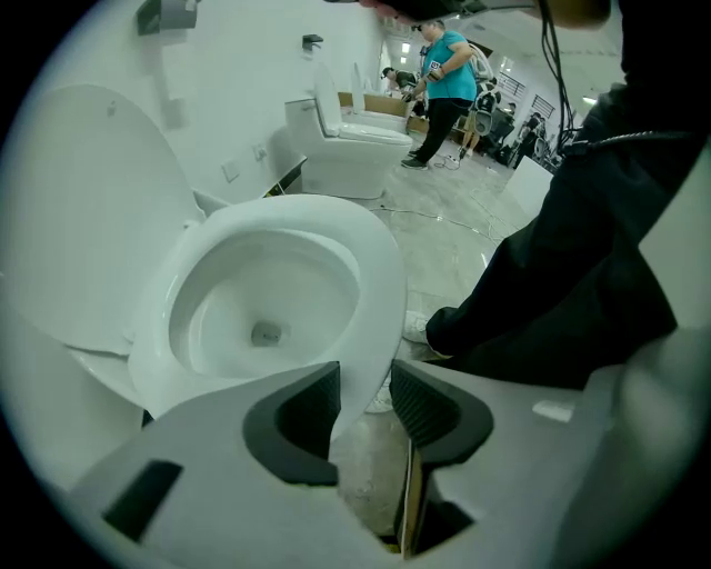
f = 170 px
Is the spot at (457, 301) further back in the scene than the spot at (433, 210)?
nope
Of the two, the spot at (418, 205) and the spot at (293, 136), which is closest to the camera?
the spot at (293, 136)
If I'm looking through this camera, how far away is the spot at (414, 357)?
57 centimetres
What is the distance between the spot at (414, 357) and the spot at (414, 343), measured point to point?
5 centimetres
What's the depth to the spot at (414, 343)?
60 centimetres
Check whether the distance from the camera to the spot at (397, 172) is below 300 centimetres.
yep
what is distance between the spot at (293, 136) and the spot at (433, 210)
102 centimetres
